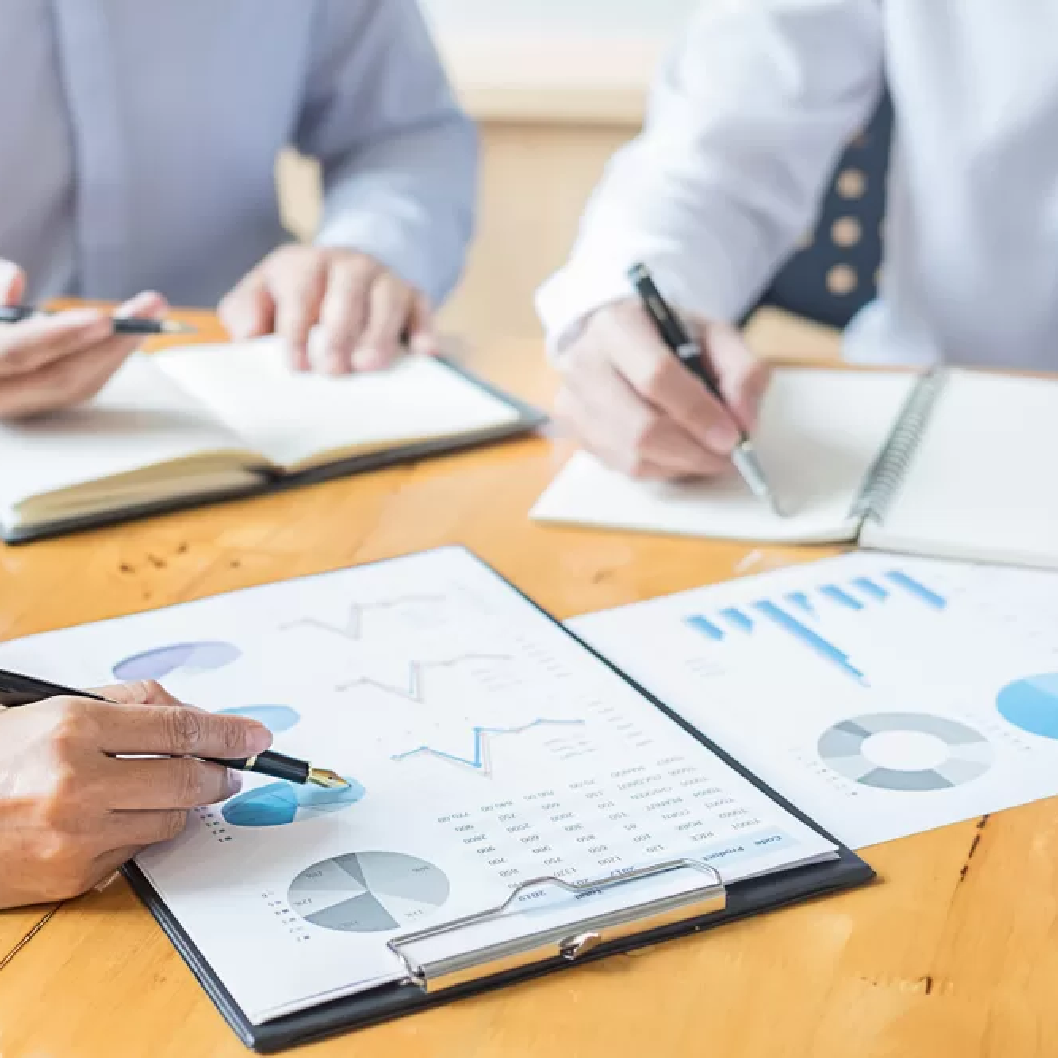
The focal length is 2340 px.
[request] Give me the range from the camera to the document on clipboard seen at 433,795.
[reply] 0.825m.
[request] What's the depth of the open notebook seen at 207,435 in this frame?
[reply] 1.106m.
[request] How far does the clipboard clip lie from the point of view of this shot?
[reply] 0.757m.
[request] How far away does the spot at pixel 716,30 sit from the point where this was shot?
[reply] 1.319m.
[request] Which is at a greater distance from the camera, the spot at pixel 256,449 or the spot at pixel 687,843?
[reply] The spot at pixel 256,449.
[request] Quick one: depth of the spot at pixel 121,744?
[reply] 0.801m.
